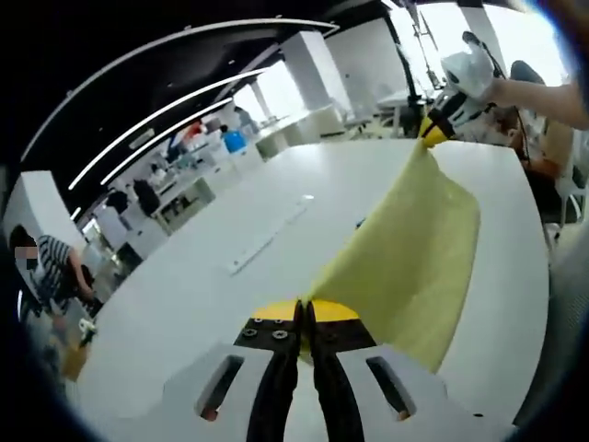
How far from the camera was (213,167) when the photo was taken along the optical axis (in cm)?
208.4

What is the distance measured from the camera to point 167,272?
1.705 feet

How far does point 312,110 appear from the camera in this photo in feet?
10.217

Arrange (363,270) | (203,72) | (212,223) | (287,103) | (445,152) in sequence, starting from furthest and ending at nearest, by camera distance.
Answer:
1. (287,103)
2. (203,72)
3. (212,223)
4. (445,152)
5. (363,270)

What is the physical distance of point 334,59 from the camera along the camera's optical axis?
345.7 centimetres

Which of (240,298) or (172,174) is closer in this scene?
(240,298)

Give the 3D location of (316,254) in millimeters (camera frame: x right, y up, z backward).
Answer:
(25, -70, -364)

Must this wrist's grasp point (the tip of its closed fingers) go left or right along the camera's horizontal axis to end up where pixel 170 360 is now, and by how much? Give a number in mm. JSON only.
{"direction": "left", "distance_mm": 264}

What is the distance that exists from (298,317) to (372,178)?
484mm

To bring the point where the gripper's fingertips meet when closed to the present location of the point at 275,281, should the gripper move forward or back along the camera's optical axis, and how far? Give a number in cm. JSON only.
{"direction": "forward", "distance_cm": 22.2}

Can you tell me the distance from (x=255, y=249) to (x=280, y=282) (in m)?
0.136

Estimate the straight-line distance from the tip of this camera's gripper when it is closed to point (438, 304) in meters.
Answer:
0.190

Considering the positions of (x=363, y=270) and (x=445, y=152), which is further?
(x=445, y=152)

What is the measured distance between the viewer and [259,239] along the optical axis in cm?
47.1

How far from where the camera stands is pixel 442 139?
0.813 ft

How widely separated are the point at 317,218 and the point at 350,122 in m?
3.121

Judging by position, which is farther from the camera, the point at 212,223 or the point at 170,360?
the point at 212,223

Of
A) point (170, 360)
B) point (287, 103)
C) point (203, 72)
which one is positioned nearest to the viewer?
point (170, 360)

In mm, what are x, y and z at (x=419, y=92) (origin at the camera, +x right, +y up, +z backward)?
(507, 544, -605)

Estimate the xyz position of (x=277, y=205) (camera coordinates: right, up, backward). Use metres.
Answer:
(-0.075, 0.036, -0.580)

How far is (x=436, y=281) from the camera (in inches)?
7.66

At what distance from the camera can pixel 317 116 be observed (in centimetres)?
296.3

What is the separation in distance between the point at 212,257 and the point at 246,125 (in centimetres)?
336.4

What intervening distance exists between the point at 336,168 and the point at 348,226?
1.009 feet

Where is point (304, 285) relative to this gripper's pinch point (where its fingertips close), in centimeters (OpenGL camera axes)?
(0.5, -6.4, -19.0)

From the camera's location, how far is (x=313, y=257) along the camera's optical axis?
1.180ft

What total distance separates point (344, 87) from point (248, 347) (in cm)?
484.8
